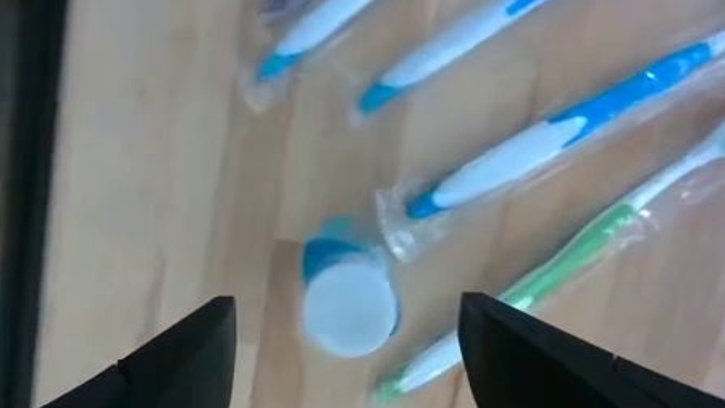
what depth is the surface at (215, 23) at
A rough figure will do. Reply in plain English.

It's about 21 centimetres away.

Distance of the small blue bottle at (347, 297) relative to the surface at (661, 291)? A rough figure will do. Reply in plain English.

Best guess: 16 centimetres.

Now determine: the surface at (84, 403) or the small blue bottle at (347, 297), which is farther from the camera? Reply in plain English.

Farther: the small blue bottle at (347, 297)

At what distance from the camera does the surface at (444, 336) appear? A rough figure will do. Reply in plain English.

22 centimetres or so.

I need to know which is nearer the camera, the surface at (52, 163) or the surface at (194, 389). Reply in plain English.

The nearer one is the surface at (194, 389).

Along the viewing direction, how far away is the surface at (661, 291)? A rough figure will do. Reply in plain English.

I'd say 22 centimetres.

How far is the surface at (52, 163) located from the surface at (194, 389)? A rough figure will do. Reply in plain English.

About 18 centimetres.

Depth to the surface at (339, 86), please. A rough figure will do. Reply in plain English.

Approximately 21 centimetres.

